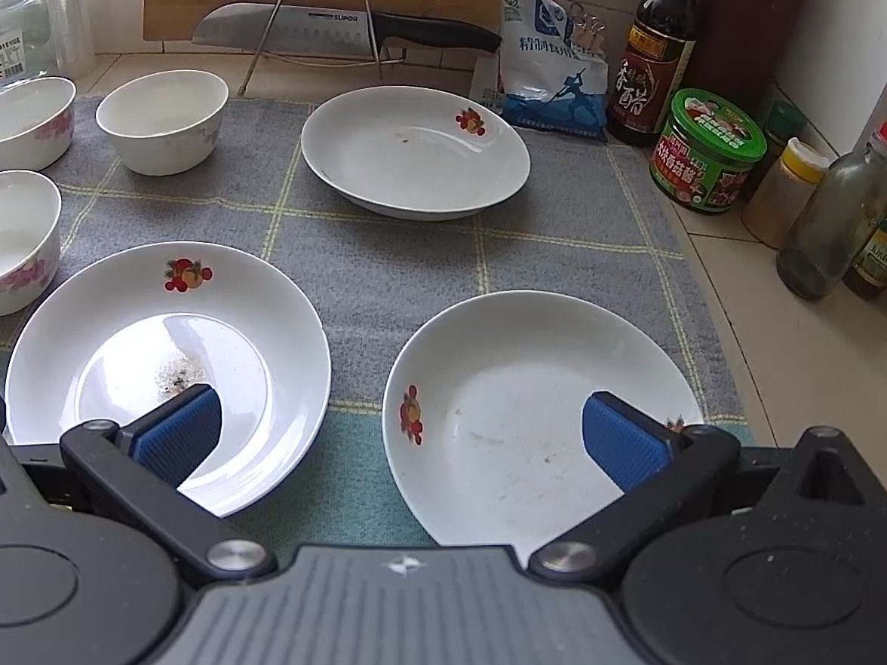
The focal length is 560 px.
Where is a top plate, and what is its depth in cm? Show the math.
Pixel: (408, 152)
Edges: (302, 145), (530, 160)
Apparent size = √((530 − 302)² + (160 − 145)²) = 228 px
Real size ≈ 18.3 cm
Distance from the camera = focal length × real size ÷ apparent size = 560 × 18.3 ÷ 228 = 44.9 cm
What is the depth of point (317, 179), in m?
0.444
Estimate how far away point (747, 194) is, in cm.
49.9
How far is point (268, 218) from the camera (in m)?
0.407
